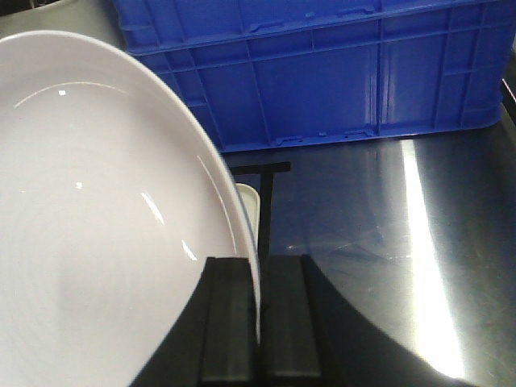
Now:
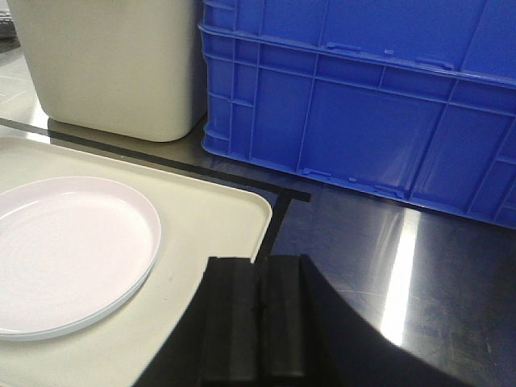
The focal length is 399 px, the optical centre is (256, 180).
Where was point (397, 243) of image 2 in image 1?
[379, 182]
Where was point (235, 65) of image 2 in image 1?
[175, 74]
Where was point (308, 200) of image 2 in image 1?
[289, 169]
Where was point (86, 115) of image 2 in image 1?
hidden
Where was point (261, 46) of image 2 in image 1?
[190, 50]
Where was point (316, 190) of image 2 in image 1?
[293, 156]
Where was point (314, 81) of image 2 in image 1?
[252, 63]
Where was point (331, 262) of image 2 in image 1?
[325, 223]
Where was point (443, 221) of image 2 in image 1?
[416, 143]
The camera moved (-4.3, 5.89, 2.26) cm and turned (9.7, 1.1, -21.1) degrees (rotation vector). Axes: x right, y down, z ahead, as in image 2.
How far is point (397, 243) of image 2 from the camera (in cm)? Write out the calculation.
In image 1: (379, 182)
Lens distortion: small
Corrected for the turn = (379, 182) rotated by (-9.7, -1.1, 21.1) degrees = (352, 293)
Parallax in y = 293 - 243 = 50 px
Pixels from centre = 293 - 180 = 113 px
Depth = (focal length * move down - pixels from centre * move ahead) / parallax = (399 * 5.89 - 113 * 2.26) / 50 = (2350.11 - 255.38) / 50 = 2094.73 / 50 = 41.9 cm
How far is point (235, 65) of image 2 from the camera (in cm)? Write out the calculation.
In image 1: (175, 74)
Lens distortion: small
Corrected for the turn = (175, 74) rotated by (-9.7, -1.1, 21.1) degrees = (200, 120)
Parallax in y = 120 - 65 = 55 px
Pixels from centre = 120 - 180 = -60 px
Depth = (focal length * move down - pixels from centre * move ahead) / parallax = (399 * 5.89 - (-60) * 2.26) / 55 = (2350.11 - (-135.6)) / 55 = 2485.71 / 55 = 45.2 cm
